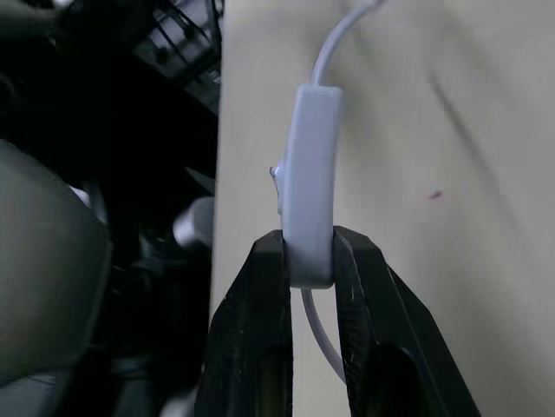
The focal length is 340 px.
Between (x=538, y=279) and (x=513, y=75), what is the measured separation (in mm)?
114

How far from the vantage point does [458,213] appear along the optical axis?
173mm

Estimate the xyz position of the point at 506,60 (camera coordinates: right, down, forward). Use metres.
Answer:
(0.133, -0.085, 0.193)

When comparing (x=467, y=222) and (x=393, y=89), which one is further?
(x=393, y=89)

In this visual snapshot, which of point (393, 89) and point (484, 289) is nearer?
point (484, 289)

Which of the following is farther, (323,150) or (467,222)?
(467,222)

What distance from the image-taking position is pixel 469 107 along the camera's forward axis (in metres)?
0.194

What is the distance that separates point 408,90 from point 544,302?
0.467 ft

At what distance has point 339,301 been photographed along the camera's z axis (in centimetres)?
7.8

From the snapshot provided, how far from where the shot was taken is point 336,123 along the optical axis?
9.3 centimetres

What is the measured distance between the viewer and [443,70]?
212 mm

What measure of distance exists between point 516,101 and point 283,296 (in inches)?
7.38

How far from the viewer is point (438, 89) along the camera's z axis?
209 millimetres

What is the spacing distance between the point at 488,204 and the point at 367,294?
0.443 ft

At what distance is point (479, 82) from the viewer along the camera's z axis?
0.197 metres

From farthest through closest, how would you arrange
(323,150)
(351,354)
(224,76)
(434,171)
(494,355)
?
(224,76), (434,171), (494,355), (323,150), (351,354)

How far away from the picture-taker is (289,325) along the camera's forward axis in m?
0.062

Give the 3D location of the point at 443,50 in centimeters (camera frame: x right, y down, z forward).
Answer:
(11.0, -10.1, 21.8)

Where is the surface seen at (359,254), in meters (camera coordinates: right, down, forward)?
(0.019, 0.010, 0.076)

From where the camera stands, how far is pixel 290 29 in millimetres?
314

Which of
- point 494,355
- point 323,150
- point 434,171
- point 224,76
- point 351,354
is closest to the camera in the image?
point 351,354

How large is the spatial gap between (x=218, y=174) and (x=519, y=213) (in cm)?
21.0
